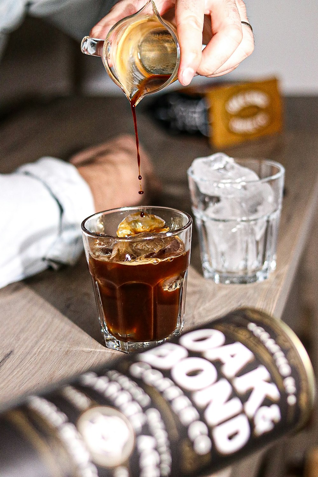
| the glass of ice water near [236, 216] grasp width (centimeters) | 7 |
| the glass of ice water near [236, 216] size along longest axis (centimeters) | 11 |
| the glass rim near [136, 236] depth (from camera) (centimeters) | 51 |
